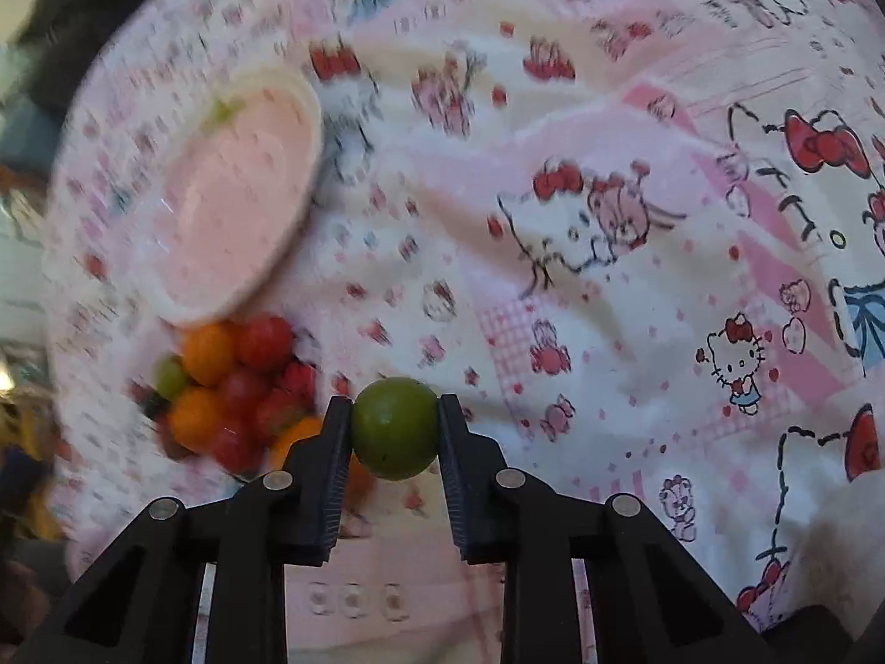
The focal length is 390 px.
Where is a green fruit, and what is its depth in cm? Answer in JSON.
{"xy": [394, 423], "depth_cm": 10.5}
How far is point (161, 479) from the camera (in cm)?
23.7
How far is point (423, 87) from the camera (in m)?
0.196
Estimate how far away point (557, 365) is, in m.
0.136
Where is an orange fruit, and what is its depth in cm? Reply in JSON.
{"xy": [209, 357], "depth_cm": 20.8}
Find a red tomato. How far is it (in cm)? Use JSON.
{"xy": [265, 337], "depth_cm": 20.3}
